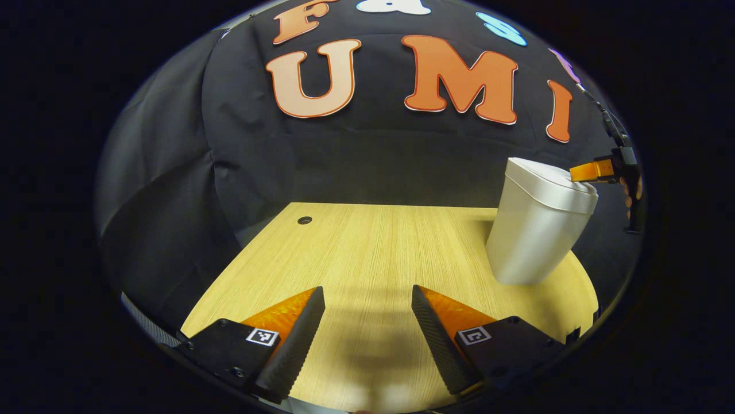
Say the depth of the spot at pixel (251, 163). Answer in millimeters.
516 mm.

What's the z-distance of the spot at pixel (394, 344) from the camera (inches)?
8.8 in.

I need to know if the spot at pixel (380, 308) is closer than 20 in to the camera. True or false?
True.

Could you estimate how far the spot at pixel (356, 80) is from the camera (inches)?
14.9 in.

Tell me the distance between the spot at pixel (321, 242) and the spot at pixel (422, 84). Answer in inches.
22.2 in.

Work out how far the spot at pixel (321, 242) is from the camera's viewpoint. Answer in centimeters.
48.2 cm.

